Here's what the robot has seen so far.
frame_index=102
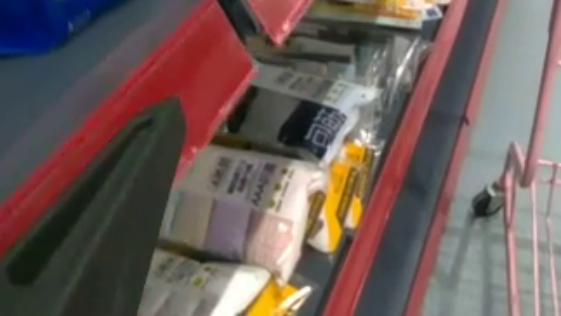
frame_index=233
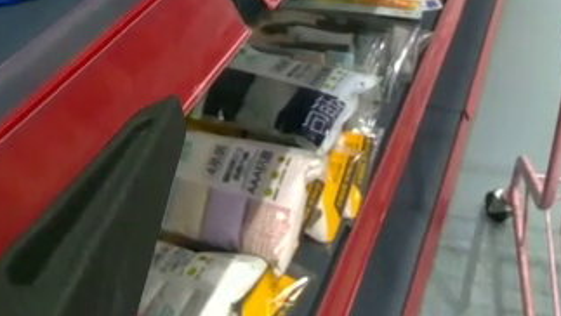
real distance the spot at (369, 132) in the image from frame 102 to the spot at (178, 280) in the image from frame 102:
278 millimetres.
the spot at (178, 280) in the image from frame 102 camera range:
598 millimetres.
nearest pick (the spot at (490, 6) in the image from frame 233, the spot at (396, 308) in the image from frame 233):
The spot at (396, 308) in the image from frame 233.
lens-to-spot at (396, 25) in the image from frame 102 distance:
915 millimetres.
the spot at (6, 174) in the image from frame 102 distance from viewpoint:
175 millimetres.
